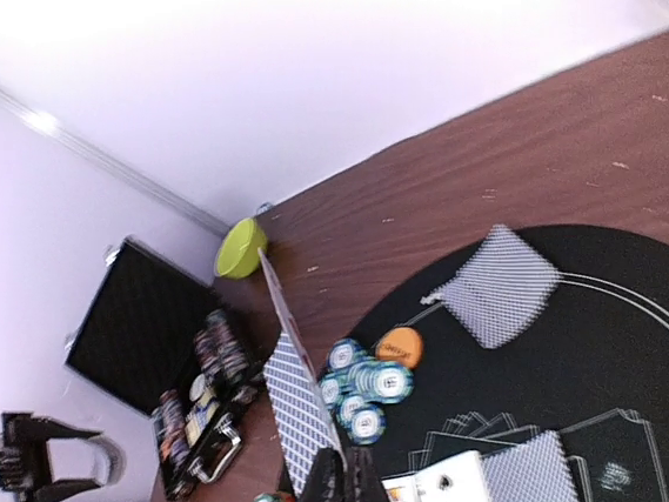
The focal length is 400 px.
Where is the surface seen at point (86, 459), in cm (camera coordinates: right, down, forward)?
(-50.0, 41.9, 62.2)

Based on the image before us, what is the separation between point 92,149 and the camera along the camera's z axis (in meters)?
0.750

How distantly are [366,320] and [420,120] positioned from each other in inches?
11.03

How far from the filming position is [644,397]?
0.634 ft

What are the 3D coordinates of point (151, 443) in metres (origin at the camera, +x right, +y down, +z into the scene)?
(-0.390, 0.409, 0.720)

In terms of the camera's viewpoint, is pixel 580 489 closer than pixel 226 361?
Yes

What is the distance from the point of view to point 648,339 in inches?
8.22

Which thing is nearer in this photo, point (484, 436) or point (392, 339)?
point (484, 436)

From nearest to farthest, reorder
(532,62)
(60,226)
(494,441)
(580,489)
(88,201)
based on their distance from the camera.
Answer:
(580,489) < (494,441) < (532,62) < (60,226) < (88,201)

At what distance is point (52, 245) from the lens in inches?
26.44

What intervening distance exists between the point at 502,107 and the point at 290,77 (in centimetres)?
28.0

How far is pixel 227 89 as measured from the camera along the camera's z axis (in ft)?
1.821

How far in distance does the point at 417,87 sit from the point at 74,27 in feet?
1.777

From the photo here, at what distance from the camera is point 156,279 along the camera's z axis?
2.159ft

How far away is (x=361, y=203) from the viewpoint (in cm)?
55.2

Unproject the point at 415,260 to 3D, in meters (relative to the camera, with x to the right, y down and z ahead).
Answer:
(0.087, 0.010, 0.422)

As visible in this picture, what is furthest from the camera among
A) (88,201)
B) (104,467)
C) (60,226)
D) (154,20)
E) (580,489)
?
(88,201)

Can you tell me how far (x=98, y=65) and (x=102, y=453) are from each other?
59.3 centimetres

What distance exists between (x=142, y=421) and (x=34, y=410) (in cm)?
23.3

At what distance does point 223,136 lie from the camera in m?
0.654

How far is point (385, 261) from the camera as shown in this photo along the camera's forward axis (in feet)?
1.505

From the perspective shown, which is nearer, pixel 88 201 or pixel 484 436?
pixel 484 436

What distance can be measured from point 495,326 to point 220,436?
415 millimetres
